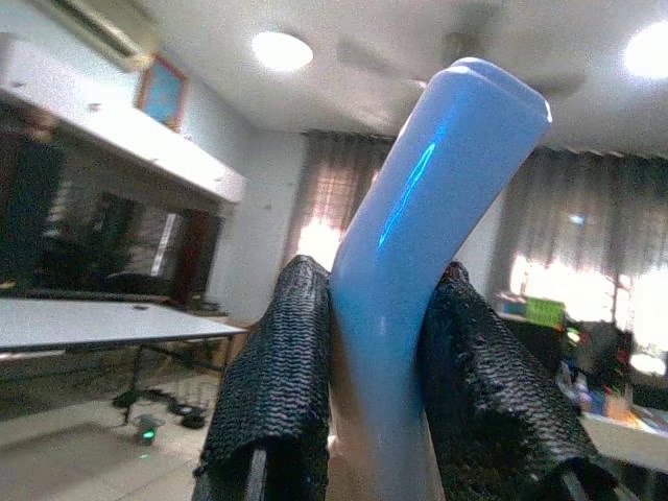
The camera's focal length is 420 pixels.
The range from the camera to the surface at [442, 84] is 82 mm.
The surface at [416, 197] has a depth from the camera of 80 mm.
The picture puts the surface at [337, 387] at a depth of 85 mm.
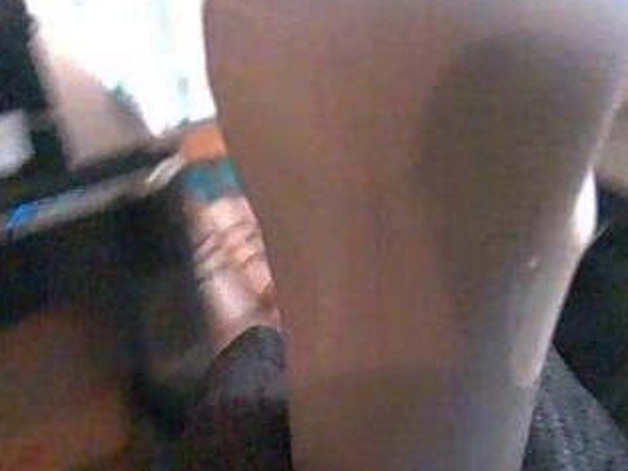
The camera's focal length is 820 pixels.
The range from the camera to the surface at [393, 464] is 61 mm.
The surface at [623, 442] has a depth from the camera of 71 mm.
The picture puts the surface at [357, 434] at a depth of 61 mm.
